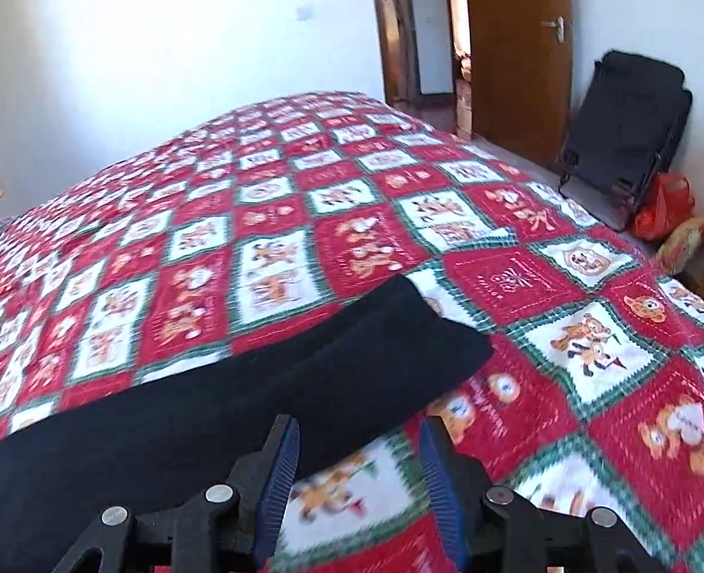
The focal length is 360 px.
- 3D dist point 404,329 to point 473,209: 0.219 meters
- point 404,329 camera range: 0.253 meters
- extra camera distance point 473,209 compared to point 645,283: 0.159 meters
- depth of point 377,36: 1.911 meters
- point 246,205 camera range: 0.490 meters
